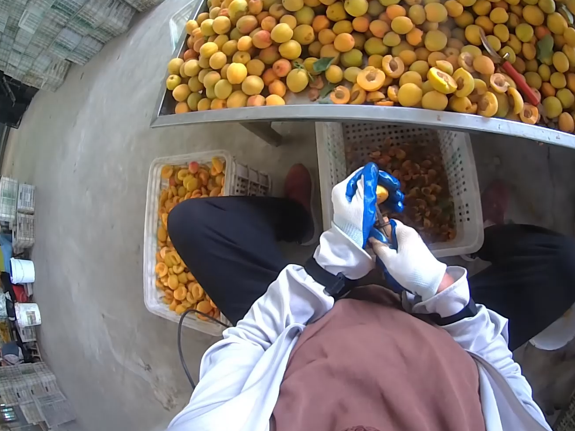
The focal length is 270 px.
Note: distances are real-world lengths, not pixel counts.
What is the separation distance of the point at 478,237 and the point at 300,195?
1.752 ft

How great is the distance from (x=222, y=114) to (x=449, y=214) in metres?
0.64

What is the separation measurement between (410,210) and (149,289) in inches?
33.99

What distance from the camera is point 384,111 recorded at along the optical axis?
15.38 inches

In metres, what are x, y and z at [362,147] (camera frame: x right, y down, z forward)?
(0.243, -0.220, 0.828)

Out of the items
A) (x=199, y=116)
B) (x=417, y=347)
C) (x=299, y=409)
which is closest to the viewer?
(x=299, y=409)

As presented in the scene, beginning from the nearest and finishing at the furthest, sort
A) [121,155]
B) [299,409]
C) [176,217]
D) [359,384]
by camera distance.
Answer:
[299,409]
[359,384]
[176,217]
[121,155]

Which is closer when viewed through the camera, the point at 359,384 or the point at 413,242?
the point at 359,384

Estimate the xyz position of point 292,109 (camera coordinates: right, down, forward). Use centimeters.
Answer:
(0.8, -18.6, 44.9)

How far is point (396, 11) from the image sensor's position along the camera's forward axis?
353 mm

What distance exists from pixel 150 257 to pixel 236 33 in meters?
0.73

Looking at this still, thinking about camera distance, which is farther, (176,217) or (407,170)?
(407,170)

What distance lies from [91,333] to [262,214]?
68.63 inches

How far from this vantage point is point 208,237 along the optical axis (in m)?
0.46

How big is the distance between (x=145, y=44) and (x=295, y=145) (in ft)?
4.58

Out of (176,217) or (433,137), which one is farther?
(433,137)

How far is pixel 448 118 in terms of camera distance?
1.135ft

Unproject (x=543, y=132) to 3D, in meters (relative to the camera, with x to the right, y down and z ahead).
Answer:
(0.419, -0.130, 0.274)

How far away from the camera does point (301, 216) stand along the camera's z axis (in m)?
0.70

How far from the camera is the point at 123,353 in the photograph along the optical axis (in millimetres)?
1222

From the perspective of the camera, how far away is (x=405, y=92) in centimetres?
37.3

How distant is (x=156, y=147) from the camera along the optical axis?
1170 millimetres

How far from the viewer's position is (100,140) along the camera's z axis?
146.0 centimetres
